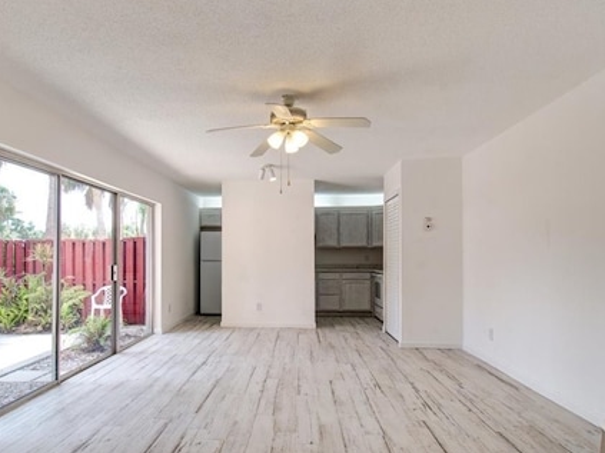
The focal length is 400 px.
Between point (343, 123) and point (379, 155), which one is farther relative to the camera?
point (379, 155)

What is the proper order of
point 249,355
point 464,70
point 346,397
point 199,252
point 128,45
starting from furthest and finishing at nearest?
1. point 199,252
2. point 249,355
3. point 346,397
4. point 464,70
5. point 128,45

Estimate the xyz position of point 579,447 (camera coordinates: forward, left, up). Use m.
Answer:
(2.54, -1.66, -1.35)

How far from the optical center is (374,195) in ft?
27.9

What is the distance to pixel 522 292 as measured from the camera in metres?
3.85

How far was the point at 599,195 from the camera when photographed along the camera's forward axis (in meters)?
2.92

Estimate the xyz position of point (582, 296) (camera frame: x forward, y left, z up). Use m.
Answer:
(3.05, -1.97, -0.51)

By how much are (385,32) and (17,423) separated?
343 centimetres

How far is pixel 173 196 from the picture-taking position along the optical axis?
6580 mm

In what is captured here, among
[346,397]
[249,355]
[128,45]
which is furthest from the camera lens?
[249,355]

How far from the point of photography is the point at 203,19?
2.08 meters

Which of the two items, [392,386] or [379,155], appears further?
[379,155]

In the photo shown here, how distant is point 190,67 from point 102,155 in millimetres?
2068

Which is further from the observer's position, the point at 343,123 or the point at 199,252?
the point at 199,252

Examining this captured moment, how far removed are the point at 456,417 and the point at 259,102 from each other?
9.10ft

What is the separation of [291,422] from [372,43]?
2492mm

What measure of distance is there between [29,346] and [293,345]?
10.1 ft

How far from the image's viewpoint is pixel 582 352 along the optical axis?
303 cm

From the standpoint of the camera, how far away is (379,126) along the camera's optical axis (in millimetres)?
3940

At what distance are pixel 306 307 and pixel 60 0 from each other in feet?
17.5

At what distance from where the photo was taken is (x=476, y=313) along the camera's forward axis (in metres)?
4.82

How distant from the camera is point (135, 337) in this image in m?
5.23

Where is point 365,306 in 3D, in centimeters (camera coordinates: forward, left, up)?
(796, -120, -158)
